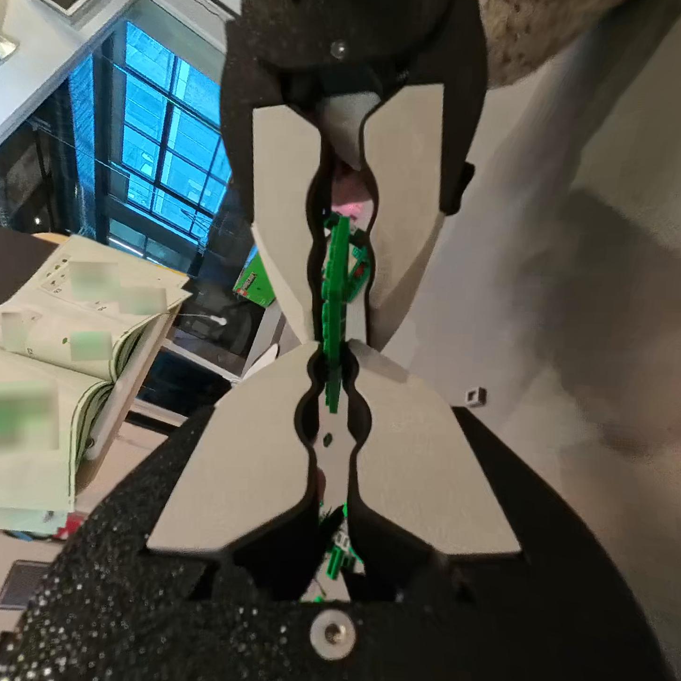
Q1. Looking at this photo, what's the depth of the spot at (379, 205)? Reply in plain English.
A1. The spot at (379, 205) sits 139 millimetres from the camera.

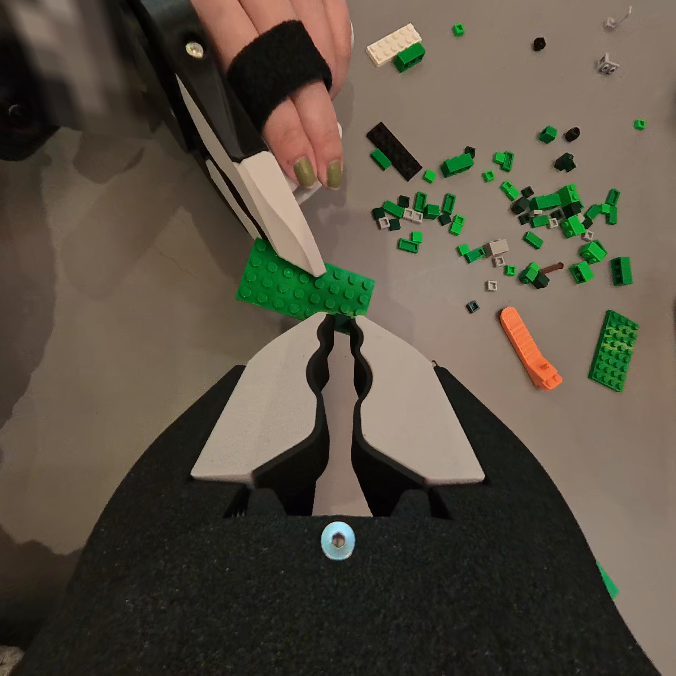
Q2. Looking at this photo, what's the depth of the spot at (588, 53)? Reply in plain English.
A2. The spot at (588, 53) sits 275 millimetres from the camera.

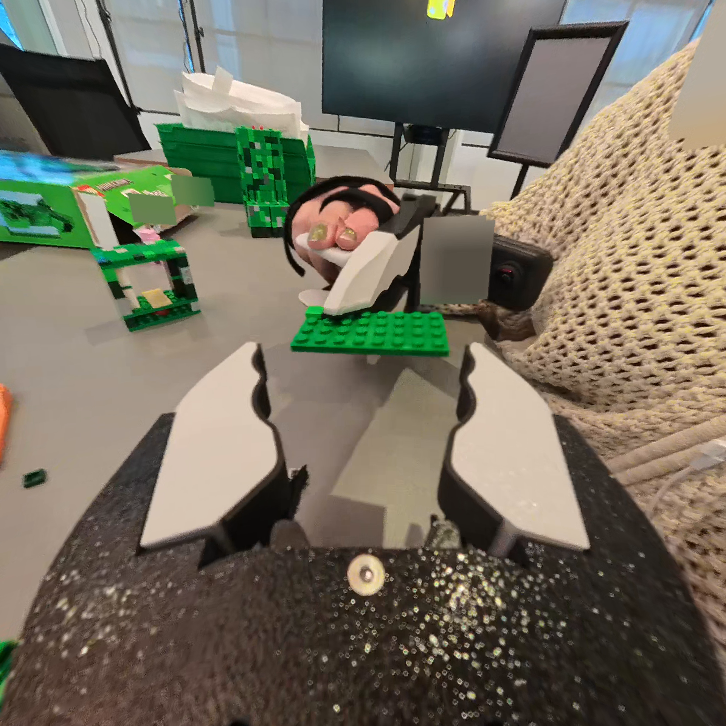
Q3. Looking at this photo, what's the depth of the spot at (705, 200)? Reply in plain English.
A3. The spot at (705, 200) sits 144 millimetres from the camera.

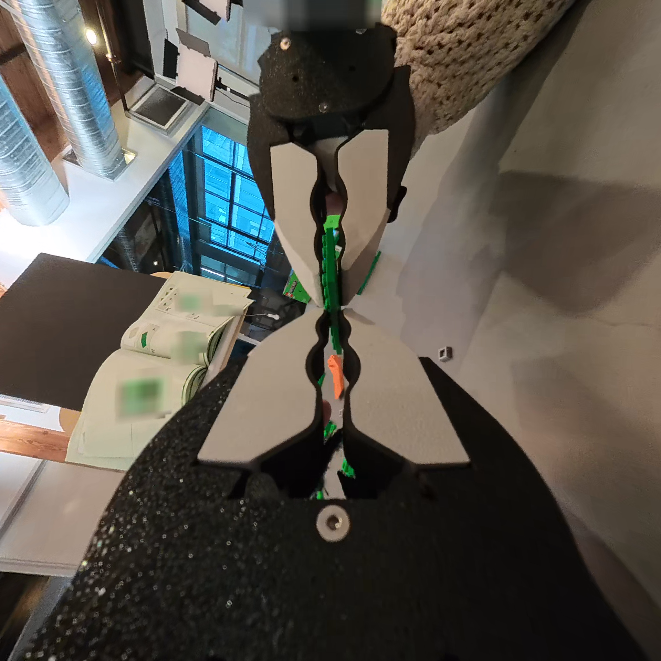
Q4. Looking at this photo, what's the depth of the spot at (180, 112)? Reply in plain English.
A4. The spot at (180, 112) sits 3469 millimetres from the camera.

